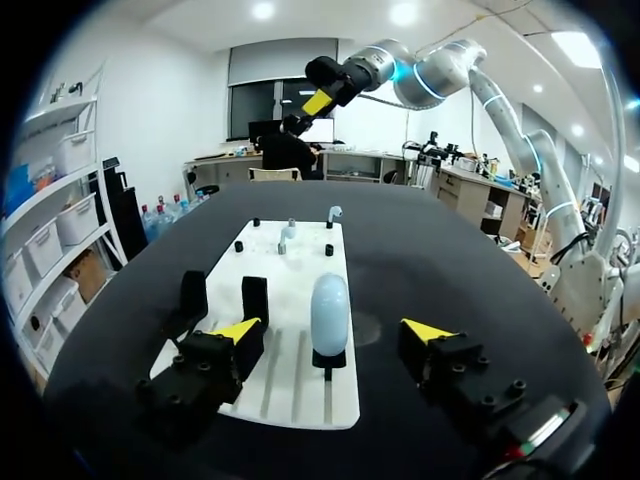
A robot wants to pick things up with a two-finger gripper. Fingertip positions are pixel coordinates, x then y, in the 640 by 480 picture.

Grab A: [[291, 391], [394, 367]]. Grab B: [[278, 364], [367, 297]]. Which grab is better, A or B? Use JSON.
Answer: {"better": "B", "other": "misses"}

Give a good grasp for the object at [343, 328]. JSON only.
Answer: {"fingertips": [[293, 329], [362, 330]]}

